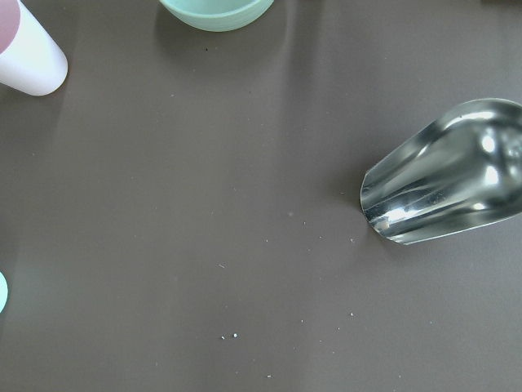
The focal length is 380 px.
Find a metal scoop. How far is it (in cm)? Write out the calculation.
Location: (449, 192)
Opposite edges: (432, 122), (460, 232)
Apparent size = √((460 - 432)² + (232 - 122)²) = 114 px
True size ≈ 9.2 cm
Depth = focal length · true size / apparent size = 380 · 9.2 / 114 = 30.7 cm
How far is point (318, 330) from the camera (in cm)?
32.5
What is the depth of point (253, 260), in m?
0.341
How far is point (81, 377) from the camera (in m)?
0.338
